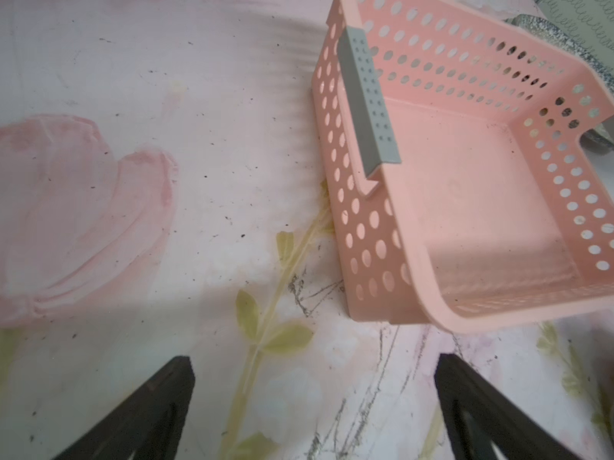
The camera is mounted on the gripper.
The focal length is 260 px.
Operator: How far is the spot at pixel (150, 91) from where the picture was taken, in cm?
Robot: 17.7 centimetres.
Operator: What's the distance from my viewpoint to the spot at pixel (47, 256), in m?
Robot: 0.130 metres.
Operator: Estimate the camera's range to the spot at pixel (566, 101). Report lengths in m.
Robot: 0.263 metres.
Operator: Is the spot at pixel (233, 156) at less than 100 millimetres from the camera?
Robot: No.
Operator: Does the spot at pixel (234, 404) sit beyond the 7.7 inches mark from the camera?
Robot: No.
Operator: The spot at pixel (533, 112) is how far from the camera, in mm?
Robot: 289 millimetres.
